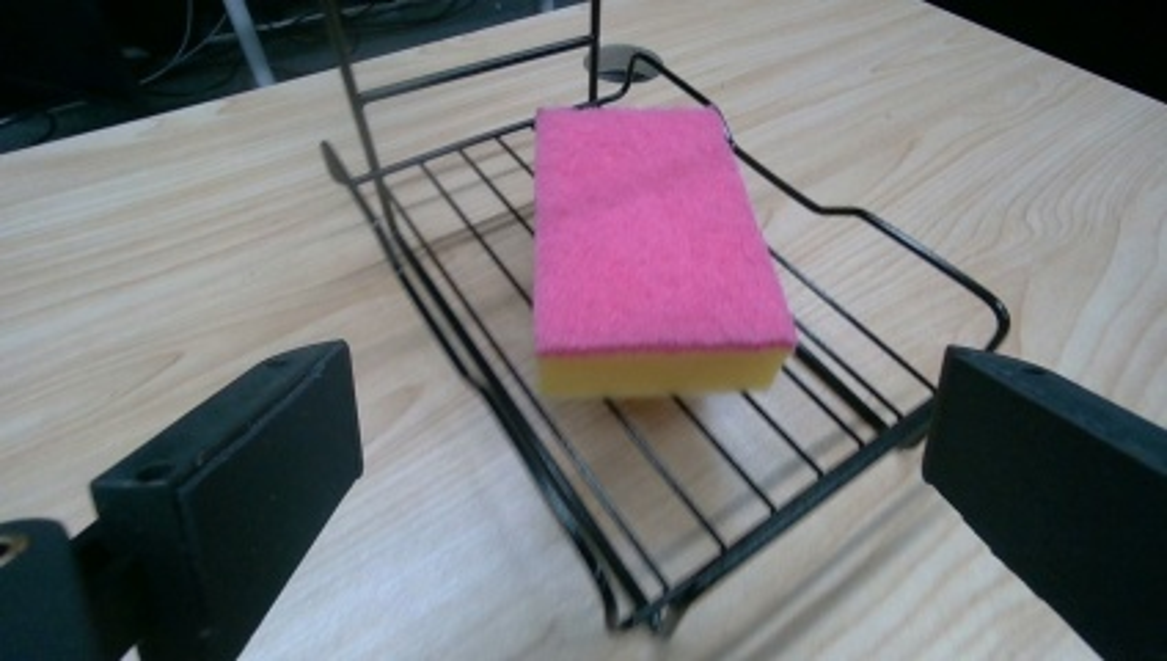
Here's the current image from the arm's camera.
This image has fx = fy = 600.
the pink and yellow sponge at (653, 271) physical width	7 cm
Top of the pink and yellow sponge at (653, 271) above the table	6 cm
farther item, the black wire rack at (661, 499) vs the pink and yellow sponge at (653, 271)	the black wire rack
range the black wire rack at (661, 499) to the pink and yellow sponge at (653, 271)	8 cm
